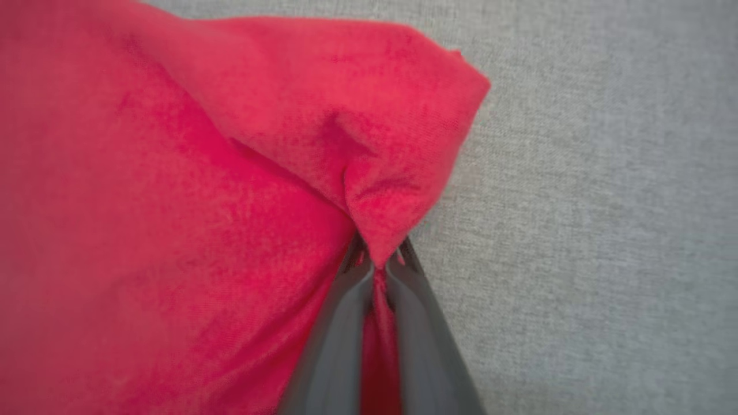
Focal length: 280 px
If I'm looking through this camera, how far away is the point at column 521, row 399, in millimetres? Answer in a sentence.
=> The distance between the lens and the point at column 521, row 399 is 96 millimetres.
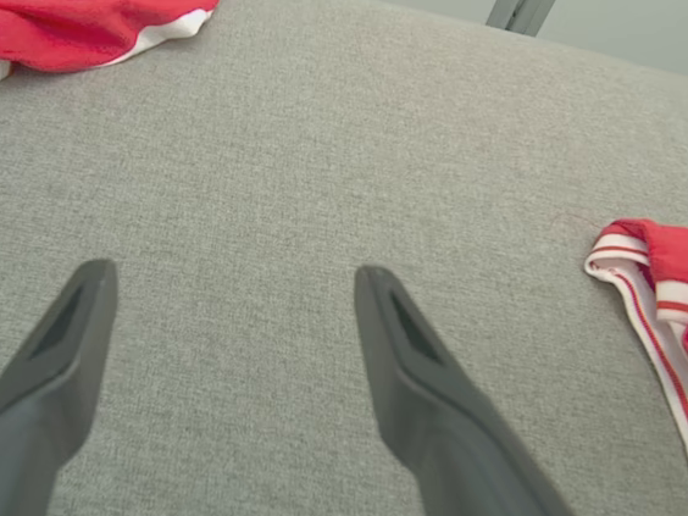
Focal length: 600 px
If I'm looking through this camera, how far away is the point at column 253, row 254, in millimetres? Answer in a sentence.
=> The distance between the lens and the point at column 253, row 254 is 238 millimetres.
